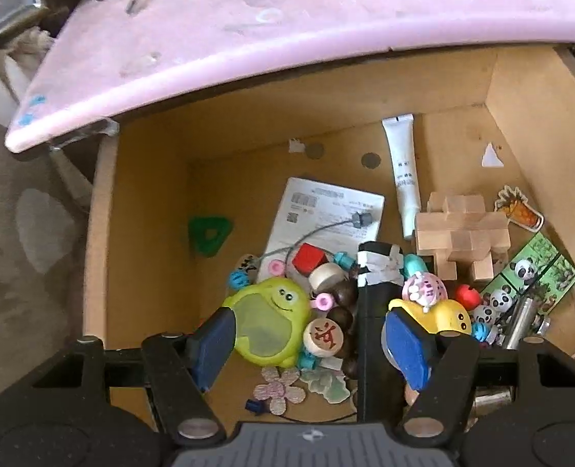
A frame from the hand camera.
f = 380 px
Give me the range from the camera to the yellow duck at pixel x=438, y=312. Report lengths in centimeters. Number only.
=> 23.8
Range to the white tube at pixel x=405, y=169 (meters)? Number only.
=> 0.344
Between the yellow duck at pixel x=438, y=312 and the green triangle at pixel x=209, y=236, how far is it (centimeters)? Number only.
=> 22.5
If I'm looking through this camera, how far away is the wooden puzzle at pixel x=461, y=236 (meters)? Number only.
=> 0.263
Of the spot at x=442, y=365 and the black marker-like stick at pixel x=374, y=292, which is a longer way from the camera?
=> black marker-like stick at pixel x=374, y=292
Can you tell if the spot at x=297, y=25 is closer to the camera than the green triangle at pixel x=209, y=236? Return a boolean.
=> true
